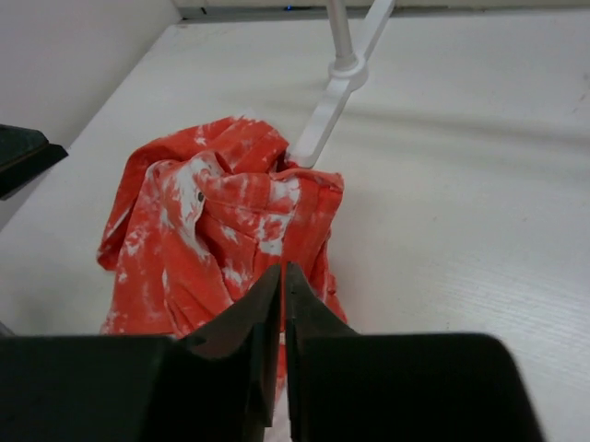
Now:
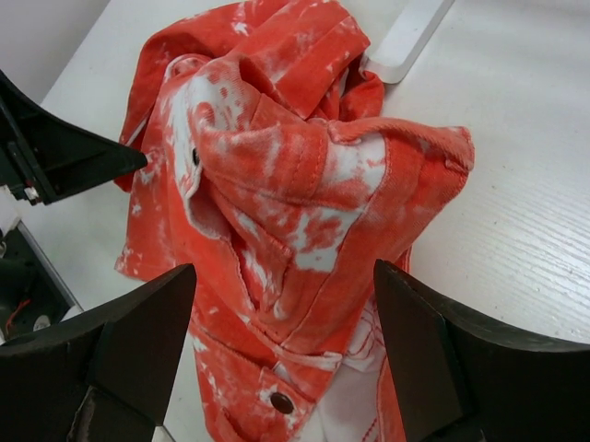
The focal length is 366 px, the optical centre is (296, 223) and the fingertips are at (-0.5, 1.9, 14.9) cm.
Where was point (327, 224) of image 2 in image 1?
[274, 224]
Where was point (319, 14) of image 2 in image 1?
[254, 129]
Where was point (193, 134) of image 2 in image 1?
[198, 185]
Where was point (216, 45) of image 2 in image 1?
[184, 152]
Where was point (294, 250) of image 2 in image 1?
[258, 240]
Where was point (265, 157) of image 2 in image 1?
[240, 187]
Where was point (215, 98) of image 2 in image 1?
[208, 167]
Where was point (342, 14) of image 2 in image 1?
[269, 128]
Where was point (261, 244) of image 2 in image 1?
[238, 244]
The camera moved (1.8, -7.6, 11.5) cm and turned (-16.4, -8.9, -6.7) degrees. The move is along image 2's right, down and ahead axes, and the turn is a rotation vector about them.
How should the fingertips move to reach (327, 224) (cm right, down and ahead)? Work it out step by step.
Match in image 1: (274, 224)
Lens distortion: small
With the camera's turn undone = (274, 224) rotated by (16.4, 8.9, 6.7) degrees = (338, 117)
Shift in y = 117 - 224 = -107 px
Pixels from centre = 117 - 223 = -106 px
Depth = (focal length × move down - pixels from centre × move ahead) / shift = (366 × (-7.6) - (-106) × 11.5) / (-107) = (-2781.6 - (-1219)) / (-107) = -1562.6 / (-107) = 14.6 cm
Right of the camera = (x - centre x) × depth / focal length = (327 - 296) × 14.6 / 366 = 1.2 cm
Down from the camera = (y - centre y) × depth / focal length = (224 - 223) × 14.6 / 366 = 0.0 cm
Offset = (right, down, depth) - fingertips = (1.2, 0.0, 14.6) - (-0.5, 1.9, 14.9) = (1.7, -1.9, -0.3) cm
Between the fingers? maybe
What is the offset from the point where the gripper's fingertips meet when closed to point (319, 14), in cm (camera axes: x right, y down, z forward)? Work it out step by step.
Match in image 1: (254, 129)
Lens distortion: small
With the camera's turn undone = (254, 129) rotated by (16.4, 8.9, 6.7) degrees = (329, 4)
Shift in x = 329 - 319 = 10 px
Pixels from centre = 329 - 296 = 33 px
Depth = (focal length × move right - pixels from centre × move ahead) / shift = (366 × 1.8 - 33 × 11.5) / 10 = (658.8 - 379.5) / 10 = 279.3 / 10 = 27.9 cm
Right of the camera ≈ 1.7 cm
Down from the camera ≈ -16.2 cm
Offset = (right, down, depth) - fingertips = (1.7, -16.2, 27.9) - (-0.5, 1.9, 14.9) = (2.2, -18.1, 13.0) cm
Between the fingers? no
